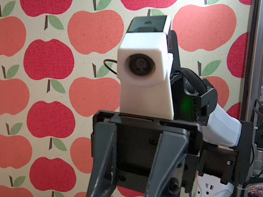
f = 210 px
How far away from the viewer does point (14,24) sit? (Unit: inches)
26.8 inches.
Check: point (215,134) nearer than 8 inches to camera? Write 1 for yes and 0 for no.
0
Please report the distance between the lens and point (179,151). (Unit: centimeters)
16.8 centimeters.
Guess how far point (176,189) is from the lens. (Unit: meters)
0.181 meters.
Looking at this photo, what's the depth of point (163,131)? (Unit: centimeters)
18.6 centimeters.
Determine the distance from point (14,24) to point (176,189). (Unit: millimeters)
745 millimeters.
